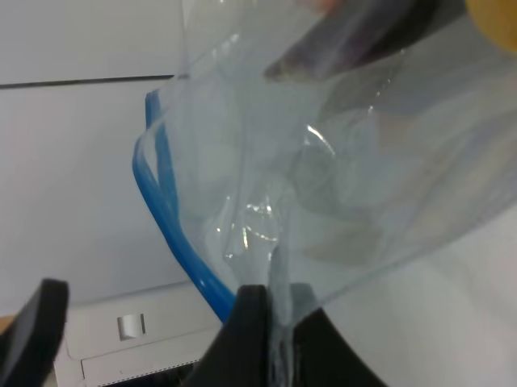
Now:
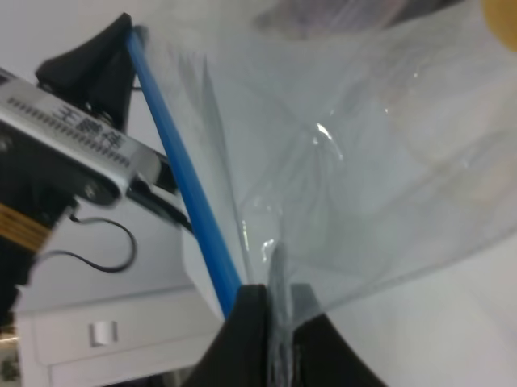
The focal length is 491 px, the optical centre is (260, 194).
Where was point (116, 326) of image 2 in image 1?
[143, 319]
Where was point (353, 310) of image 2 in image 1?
[390, 303]
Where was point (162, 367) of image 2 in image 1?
[191, 357]
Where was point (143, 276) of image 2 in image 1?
[168, 270]
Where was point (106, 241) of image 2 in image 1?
[129, 236]
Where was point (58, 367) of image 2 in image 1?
[89, 361]
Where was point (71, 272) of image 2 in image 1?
[96, 268]
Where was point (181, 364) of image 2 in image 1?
hidden
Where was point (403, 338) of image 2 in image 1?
[447, 332]
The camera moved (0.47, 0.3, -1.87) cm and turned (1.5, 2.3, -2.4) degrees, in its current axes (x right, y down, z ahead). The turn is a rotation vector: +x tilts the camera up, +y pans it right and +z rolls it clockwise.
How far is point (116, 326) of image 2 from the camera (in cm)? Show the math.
In image 1: (143, 319)
Lens distortion: small
Without the rotation = (143, 319) rotated by (-1.5, -2.3, 2.4) degrees = (116, 329)
Parallax in y = 329 - 326 = 3 px, too small to triangulate
Estimated depth ≈ 139.5 cm
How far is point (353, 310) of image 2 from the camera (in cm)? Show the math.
In image 1: (390, 303)
Lens distortion: small
Without the rotation = (390, 303) rotated by (-1.5, -2.3, 2.4) degrees = (365, 320)
Parallax in x = 365 - 353 = 12 px
Pixels from centre = 365 - 260 = 105 px
Depth = (focal length · move right - pixels from centre · move ahead) / parallax = (491 · 0.47 - 105 · (-1.87)) / 12 = (230.77 - (-196.35)) / 12 = 427.12 / 12 = 35.6 cm
